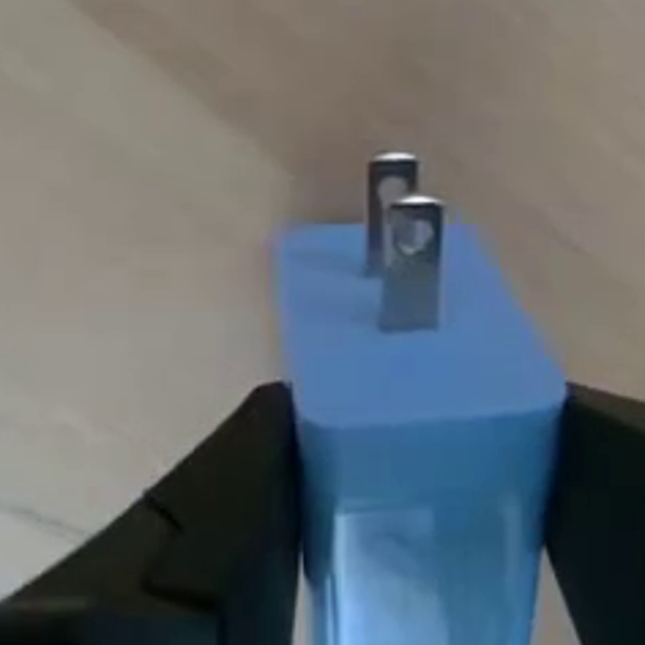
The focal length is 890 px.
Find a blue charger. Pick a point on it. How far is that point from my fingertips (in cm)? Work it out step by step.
Where the fingertips would meet: at (431, 427), depth ≈ 10.9 cm
Blue charger: at (422, 373), depth ≈ 9.4 cm
Ahead = object depth - fingertip depth = 9.4 - 10.9 = -1.5 cm
Right of the fingertips ≈ -0.2 cm
Down from the fingertips ≈ -0.8 cm
Straight-line distance = sqrt(ahead^2 + right^2 + down^2) = sqrt((-1.5)^2 + (-0.2)^2 + (-0.8)^2) = 1.7 cm
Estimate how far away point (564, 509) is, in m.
0.090
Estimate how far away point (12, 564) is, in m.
0.145
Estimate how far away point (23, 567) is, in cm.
14.6
